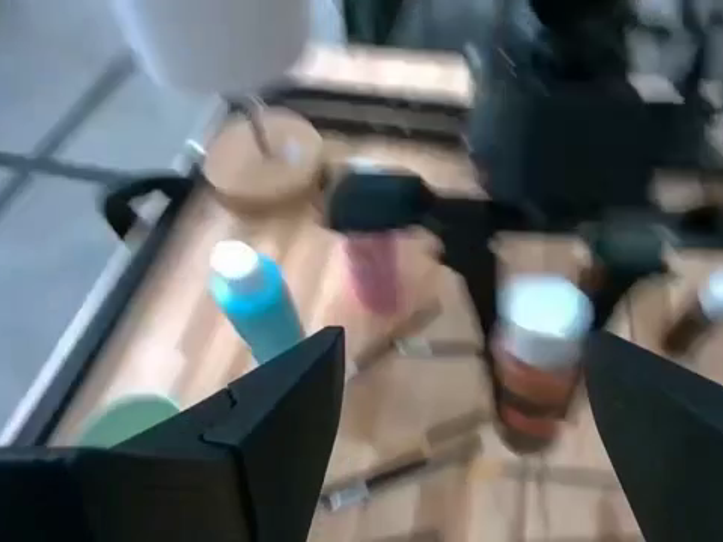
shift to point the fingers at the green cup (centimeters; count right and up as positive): [-21.3, -15.1]
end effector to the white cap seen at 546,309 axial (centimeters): 6.0
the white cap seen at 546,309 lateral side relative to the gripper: right
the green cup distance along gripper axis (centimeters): 18.8
